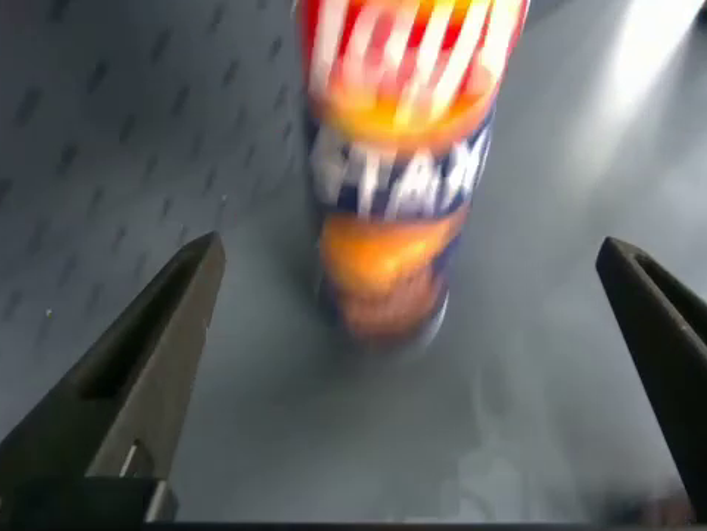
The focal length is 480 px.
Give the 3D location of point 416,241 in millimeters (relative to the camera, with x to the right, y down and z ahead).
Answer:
(21, -8, 151)

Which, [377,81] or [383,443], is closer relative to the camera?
[377,81]

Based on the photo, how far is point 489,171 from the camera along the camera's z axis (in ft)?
0.97

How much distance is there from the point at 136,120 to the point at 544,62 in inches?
11.63

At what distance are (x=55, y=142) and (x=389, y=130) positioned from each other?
0.493ft

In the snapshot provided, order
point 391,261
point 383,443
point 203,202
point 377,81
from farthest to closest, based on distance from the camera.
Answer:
point 203,202, point 383,443, point 391,261, point 377,81

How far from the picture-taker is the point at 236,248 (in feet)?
0.87

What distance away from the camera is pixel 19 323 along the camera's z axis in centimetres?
23.1

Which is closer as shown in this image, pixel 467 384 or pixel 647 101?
pixel 467 384

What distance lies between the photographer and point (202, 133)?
0.776ft

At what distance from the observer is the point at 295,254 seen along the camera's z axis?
10.30 inches

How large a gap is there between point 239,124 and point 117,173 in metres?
0.06

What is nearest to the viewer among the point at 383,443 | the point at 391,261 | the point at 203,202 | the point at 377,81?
the point at 377,81

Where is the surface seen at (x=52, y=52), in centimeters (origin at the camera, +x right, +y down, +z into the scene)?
(-10.7, -7.6, 17.7)

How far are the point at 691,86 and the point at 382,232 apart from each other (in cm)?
32.9

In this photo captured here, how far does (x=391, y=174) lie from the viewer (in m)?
0.13

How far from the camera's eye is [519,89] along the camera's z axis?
0.34 metres

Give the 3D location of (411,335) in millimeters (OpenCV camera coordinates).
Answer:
(27, 32, 217)

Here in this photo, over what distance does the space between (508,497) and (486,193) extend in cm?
16.8

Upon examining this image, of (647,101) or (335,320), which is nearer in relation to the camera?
(335,320)

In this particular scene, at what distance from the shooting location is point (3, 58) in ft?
0.56

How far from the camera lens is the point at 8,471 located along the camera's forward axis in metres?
0.07

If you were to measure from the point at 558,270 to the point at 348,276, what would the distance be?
0.14m
